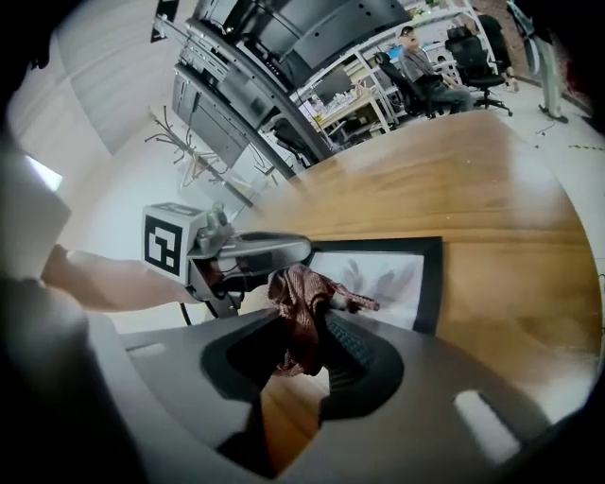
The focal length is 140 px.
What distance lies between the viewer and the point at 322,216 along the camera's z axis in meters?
0.249

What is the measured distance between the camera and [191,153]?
77.5 cm

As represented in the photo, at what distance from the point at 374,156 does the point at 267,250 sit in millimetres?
286

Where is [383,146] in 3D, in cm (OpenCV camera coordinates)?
(17.4, -20.7, 25.5)

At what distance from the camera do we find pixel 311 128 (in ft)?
1.298

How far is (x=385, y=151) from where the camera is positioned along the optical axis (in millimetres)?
240

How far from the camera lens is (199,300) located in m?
0.129

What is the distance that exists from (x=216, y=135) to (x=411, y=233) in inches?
42.01

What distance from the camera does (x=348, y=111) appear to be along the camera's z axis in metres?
1.408

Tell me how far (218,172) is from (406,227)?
1217 millimetres

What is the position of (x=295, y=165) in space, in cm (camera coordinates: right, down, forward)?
(-17.5, -158.3, 278.0)

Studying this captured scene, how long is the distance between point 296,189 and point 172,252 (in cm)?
39.8

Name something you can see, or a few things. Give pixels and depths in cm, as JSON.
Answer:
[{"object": "reddish-brown cloth", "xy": [295, 305], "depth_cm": 9.3}]

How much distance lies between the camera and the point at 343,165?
0.324 meters

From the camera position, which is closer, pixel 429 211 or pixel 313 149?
pixel 429 211

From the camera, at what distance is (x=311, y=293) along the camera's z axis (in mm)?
95

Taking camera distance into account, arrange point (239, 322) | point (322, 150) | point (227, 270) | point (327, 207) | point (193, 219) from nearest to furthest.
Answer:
1. point (239, 322)
2. point (193, 219)
3. point (227, 270)
4. point (327, 207)
5. point (322, 150)

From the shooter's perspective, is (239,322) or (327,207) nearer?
(239,322)
